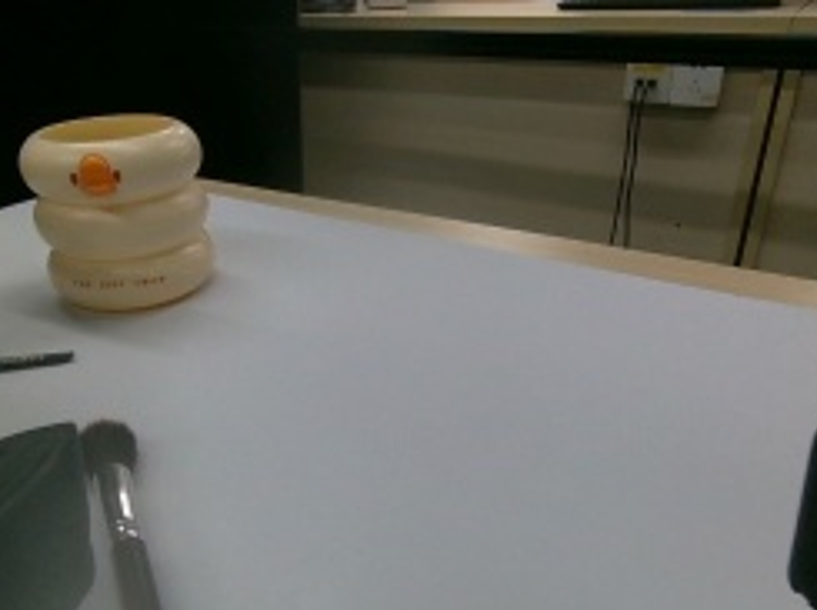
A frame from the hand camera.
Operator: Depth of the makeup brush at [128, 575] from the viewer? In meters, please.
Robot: 0.234 m.
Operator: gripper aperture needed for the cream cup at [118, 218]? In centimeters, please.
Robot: 9.9 cm.
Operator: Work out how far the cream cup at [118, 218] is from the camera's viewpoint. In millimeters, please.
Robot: 399 mm.
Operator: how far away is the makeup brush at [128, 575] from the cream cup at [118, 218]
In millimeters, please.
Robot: 236 mm.
